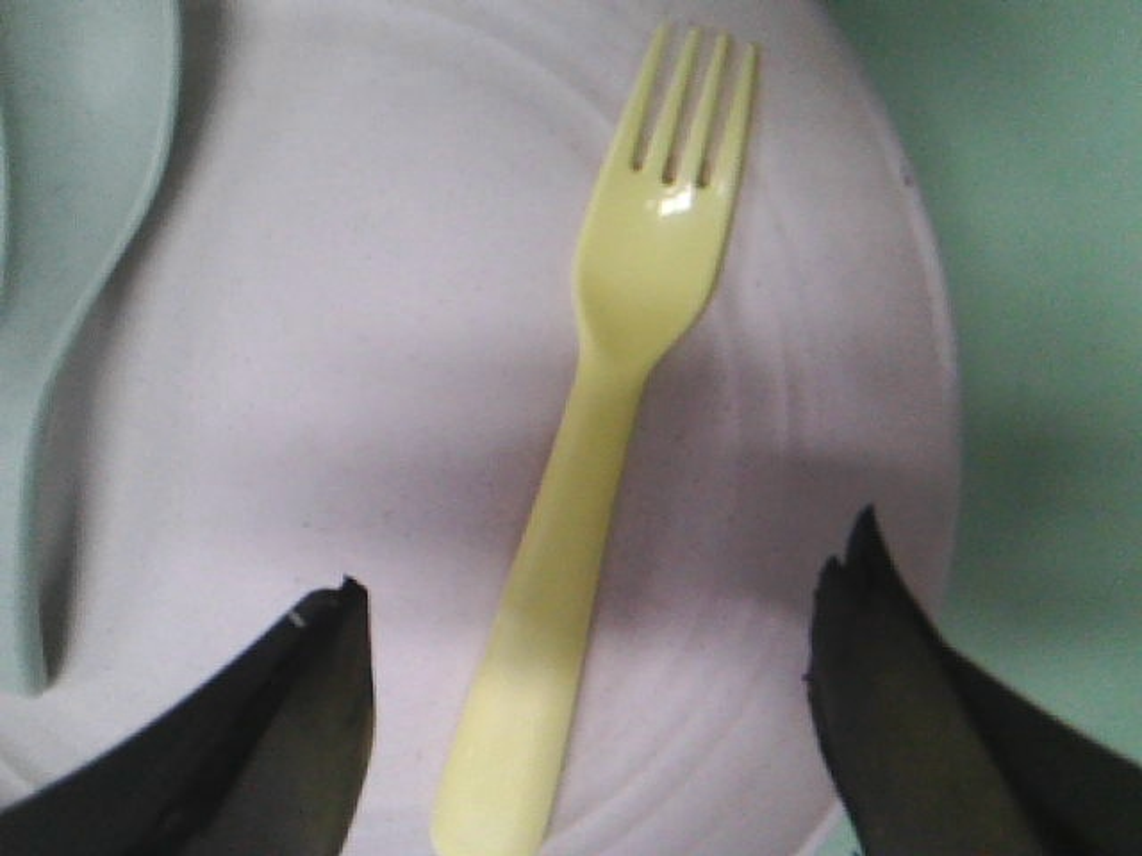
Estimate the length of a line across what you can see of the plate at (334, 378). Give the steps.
Actual span ≈ 15.6 cm
Edge pixels: (95, 427), (955, 427)
Span in pixels = 955 - 95 = 860 px
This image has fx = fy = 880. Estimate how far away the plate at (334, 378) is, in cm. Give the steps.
Distance from the camera = focal length · actual span / span in pixels = 880 · 15.6 / 860 = 16.0 cm
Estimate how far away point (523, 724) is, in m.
0.174
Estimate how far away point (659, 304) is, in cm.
16.3
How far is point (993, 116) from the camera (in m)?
0.162
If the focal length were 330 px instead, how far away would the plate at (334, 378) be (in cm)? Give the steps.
Distance from the camera = focal length · actual span / span in pixels = 330 · 15.6 / 860 = 6.0 cm
